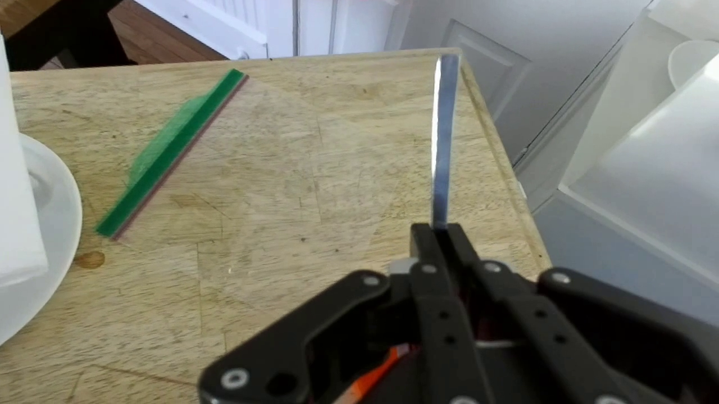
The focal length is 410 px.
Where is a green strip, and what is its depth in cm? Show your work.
Position in the image: (174, 157)
Endpoints: (103, 234), (236, 70)
Apparent size = sqrt((236 - 103)**2 + (234 - 70)**2) = 211 px
Actual size ~ 16.6 cm
Depth = focal length * actual size / apparent size = 410 * 16.6 / 211 = 32.3 cm
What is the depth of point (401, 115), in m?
0.353
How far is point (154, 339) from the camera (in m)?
0.248
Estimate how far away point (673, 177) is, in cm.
35.5
